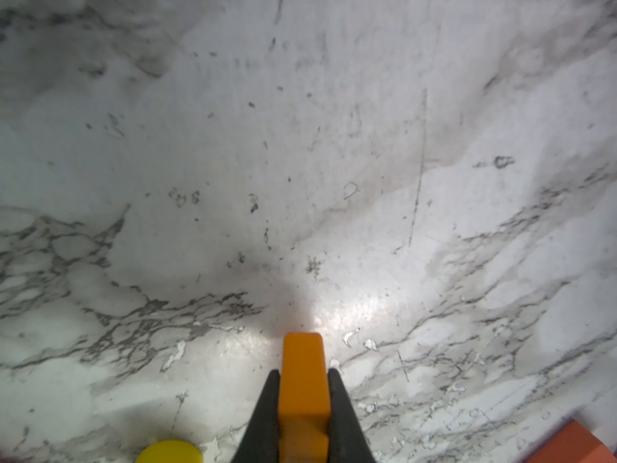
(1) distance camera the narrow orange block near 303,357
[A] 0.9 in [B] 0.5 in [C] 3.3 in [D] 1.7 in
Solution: C
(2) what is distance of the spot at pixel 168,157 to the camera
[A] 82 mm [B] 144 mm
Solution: A
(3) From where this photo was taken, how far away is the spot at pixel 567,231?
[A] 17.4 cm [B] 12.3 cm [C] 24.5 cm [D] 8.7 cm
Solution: B
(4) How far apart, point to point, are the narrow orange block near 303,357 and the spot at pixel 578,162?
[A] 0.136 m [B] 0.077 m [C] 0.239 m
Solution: A
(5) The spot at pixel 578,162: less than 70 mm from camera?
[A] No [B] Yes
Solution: A
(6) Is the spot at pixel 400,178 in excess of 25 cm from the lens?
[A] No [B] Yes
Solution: A
